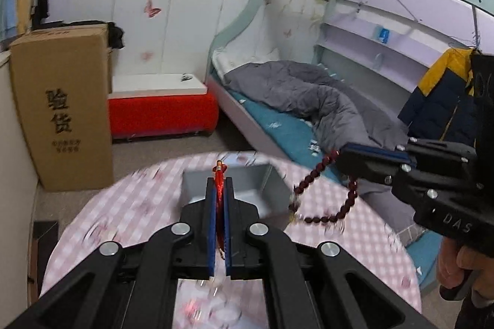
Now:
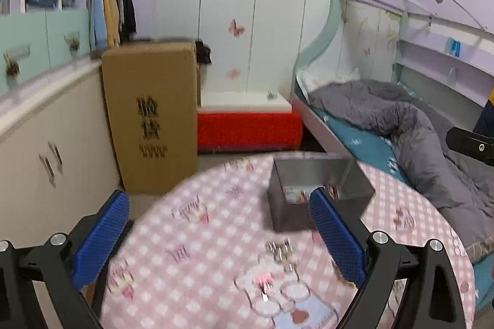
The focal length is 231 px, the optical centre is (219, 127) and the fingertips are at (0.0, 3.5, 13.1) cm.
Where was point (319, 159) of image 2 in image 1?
[233, 166]
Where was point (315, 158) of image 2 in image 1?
[228, 165]
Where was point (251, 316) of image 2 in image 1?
out of view
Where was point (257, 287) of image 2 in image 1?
[184, 316]
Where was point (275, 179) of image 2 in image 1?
[185, 192]
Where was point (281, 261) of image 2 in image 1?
[204, 286]
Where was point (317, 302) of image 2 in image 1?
[250, 324]
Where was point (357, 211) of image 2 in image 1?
[279, 226]
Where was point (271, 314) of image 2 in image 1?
out of view
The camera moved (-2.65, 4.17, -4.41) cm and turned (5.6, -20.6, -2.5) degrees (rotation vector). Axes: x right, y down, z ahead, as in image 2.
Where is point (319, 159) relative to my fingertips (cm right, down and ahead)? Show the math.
Same point in image 1: (233, 166)
Lens distortion: small
Without the rotation = (233, 166) rotated by (-5.6, 20.6, 2.5) degrees = (321, 197)
Shift in y = 197 - 159 = 38 px
Pixels from centre = 197 - 127 = 70 px
Depth = (focal length * move down - pixels from centre * move ahead) / shift = (231 * 4.17 - 70 * (-4.41)) / 38 = (963.27 - (-308.7)) / 38 = 1271.97 / 38 = 33.5 cm
Right of the camera: about 15.6 cm
Down from the camera: about 5.0 cm
Offset = (right, down, depth) - fingertips = (15.6, 5.0, 33.5) - (0.0, 3.5, 13.1) = (15.6, 1.5, 20.4) cm
Between the fingers? no
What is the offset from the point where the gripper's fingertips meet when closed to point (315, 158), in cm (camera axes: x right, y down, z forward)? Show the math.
Same point in image 1: (228, 165)
Lens distortion: small
Without the rotation = (228, 165) rotated by (-5.6, 20.6, 2.5) degrees = (315, 195)
Shift in y = 195 - 158 = 37 px
Pixels from centre = 195 - 127 = 68 px
Depth = (focal length * move down - pixels from centre * move ahead) / shift = (231 * 4.17 - 68 * (-4.41)) / 37 = (963.27 - (-299.88)) / 37 = 1263.15 / 37 = 34.1 cm
Right of the camera: about 15.1 cm
Down from the camera: about 4.9 cm
Offset = (right, down, depth) - fingertips = (15.1, 4.9, 34.1) - (0.0, 3.5, 13.1) = (15.1, 1.4, 21.0) cm
Between the fingers? no
